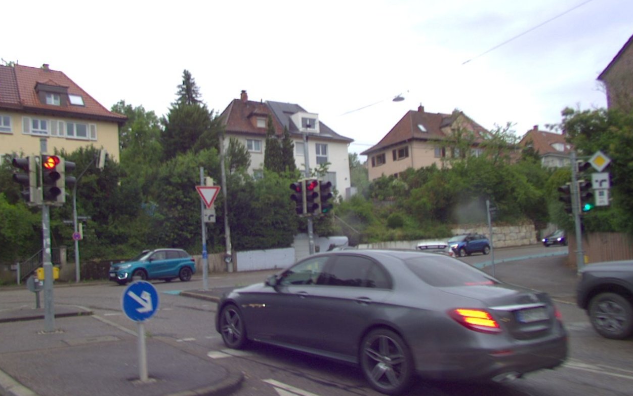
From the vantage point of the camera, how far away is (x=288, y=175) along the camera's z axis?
3846cm

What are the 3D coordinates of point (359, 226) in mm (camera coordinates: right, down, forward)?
(3708, 2487, 45470)

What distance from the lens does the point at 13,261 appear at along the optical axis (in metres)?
26.7

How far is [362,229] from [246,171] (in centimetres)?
1200

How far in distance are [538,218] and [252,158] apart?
33.0 metres

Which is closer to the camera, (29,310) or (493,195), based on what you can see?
(29,310)

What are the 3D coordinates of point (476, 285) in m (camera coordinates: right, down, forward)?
(1.58, 0.86, 5.23)

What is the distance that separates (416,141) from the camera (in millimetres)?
61240

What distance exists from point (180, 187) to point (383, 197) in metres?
24.2

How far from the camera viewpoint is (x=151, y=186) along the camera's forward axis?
3197 cm

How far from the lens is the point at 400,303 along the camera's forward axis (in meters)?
5.10

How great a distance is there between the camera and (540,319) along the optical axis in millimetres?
4977

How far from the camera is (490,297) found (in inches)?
196

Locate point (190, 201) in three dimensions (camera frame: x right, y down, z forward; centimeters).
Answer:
(-888, 21, 3472)

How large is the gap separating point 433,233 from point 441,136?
2121cm

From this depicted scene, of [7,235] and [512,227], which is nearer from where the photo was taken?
[7,235]

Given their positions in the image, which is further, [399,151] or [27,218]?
[399,151]

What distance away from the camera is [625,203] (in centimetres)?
1690

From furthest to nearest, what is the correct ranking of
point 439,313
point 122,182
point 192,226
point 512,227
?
point 512,227 > point 192,226 > point 122,182 > point 439,313

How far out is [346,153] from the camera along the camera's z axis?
55.6 meters

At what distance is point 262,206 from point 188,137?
29.3 ft

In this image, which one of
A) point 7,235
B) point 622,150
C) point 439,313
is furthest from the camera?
point 7,235

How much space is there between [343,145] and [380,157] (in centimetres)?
1172
